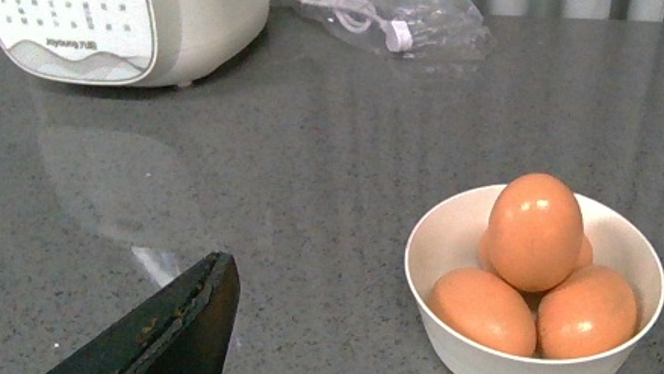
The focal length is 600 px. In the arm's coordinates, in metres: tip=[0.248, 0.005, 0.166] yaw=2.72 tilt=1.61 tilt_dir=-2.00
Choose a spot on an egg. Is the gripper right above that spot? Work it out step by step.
Egg: at (471, 299)
Where the gripper would land: below the image
Offset right in the image: about 0.009 m
Offset up in the image: about 0.124 m
Image right, in the arm's axes = (cos(yaw), sin(yaw)) = (cos(2.72), sin(2.72)) = (-0.912, 0.409)
Image up, in the arm's axes = (-sin(yaw), cos(yaw)) = (-0.409, -0.912)
Move = offset right * image right + offset up * image up = 0.009 * (-0.912, 0.409) + 0.124 * (-0.409, -0.912) = (-0.059, -0.109) m
Target = tip + move = (0.248, 0.005) + (-0.059, -0.109) = (0.189, -0.104) m
Length of the move = sqrt((-0.059)^2 + (-0.109)^2) = 0.124 m
Lined up (within 0.02 m)? 0.124 >= 0.02, so no
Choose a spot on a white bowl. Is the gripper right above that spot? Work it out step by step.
White bowl: at (443, 243)
Where the gripper would land: below the image
Offset right in the image: about -0.001 m
Offset up in the image: about 0.174 m
Image right, in the arm's axes = (cos(yaw), sin(yaw)) = (cos(2.72), sin(2.72)) = (-0.912, 0.409)
Image up, in the arm's axes = (-sin(yaw), cos(yaw)) = (-0.409, -0.912)
Move = offset right * image right + offset up * image up = -0.001 * (-0.912, 0.409) + 0.174 * (-0.409, -0.912) = (-0.070, -0.159) m
Target = tip + move = (0.248, 0.005) + (-0.070, -0.159) = (0.178, -0.154) m
Length of the move = sqrt((-0.070)^2 + (-0.159)^2) = 0.174 m
Lined up (within 0.02 m)? 0.174 >= 0.02, so no
